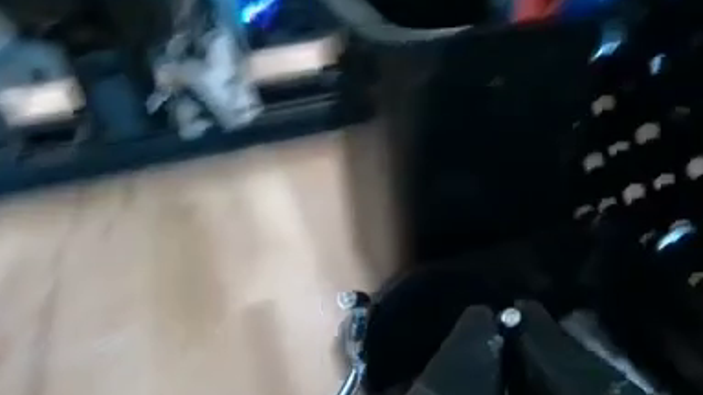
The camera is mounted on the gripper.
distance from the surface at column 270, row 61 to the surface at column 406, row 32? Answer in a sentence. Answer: Taking depth into account, the surface at column 270, row 61 and the surface at column 406, row 32 are 408 mm apart.
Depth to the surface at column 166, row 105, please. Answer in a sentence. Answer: The depth of the surface at column 166, row 105 is 441 mm.
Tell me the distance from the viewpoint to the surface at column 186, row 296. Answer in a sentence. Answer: The estimated depth of the surface at column 186, row 296 from the camera is 321 mm.
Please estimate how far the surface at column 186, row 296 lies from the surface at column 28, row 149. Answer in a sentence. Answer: The surface at column 186, row 296 and the surface at column 28, row 149 sit about 188 mm from each other.
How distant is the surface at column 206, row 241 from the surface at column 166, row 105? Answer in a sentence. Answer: The straight-line distance between the surface at column 166, row 105 and the surface at column 206, row 241 is 128 mm.
